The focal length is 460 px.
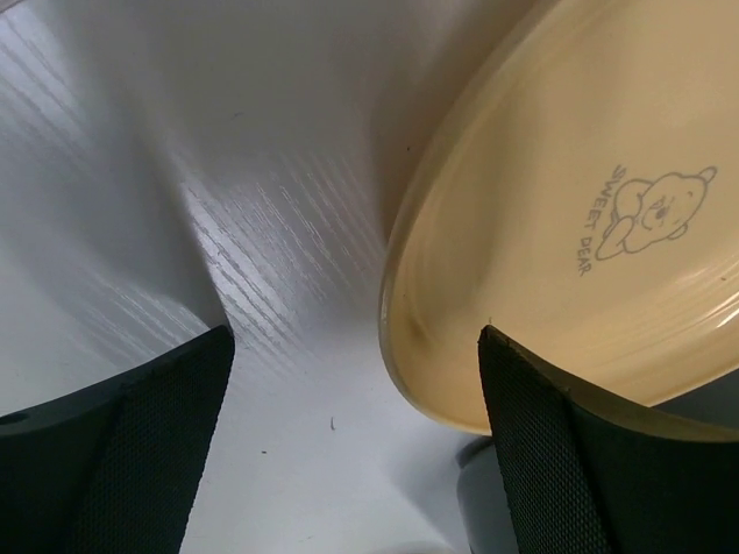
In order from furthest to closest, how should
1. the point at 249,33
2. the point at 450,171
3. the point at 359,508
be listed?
the point at 359,508 > the point at 450,171 > the point at 249,33

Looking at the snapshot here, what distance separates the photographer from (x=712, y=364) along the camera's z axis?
195mm

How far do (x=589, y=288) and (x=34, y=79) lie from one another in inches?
6.86

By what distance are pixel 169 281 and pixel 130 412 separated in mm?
49

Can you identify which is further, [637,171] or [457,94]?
[637,171]

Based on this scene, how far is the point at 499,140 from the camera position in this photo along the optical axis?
115 mm

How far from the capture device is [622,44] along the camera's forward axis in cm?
10.5

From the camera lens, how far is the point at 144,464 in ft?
0.30

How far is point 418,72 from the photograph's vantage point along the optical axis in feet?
0.34

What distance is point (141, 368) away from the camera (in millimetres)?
103

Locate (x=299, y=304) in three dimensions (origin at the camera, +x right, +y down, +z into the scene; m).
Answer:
(-0.022, 0.009, 0.146)

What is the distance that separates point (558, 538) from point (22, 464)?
89mm

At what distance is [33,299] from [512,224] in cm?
13.7

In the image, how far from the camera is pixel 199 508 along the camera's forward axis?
232 millimetres

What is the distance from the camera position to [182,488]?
0.11 metres

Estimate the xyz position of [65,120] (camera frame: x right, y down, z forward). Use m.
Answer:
(-0.063, -0.033, 0.094)

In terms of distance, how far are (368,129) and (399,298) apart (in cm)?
5.2

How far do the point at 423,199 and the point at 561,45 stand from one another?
4.6cm

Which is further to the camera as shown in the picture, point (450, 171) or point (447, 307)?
point (447, 307)

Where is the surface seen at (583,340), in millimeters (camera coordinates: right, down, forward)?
(92, 27, 194)

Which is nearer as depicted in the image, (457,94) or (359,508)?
(457,94)

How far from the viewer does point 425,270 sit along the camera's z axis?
0.456 ft

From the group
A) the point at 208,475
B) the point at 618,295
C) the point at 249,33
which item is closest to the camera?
the point at 249,33
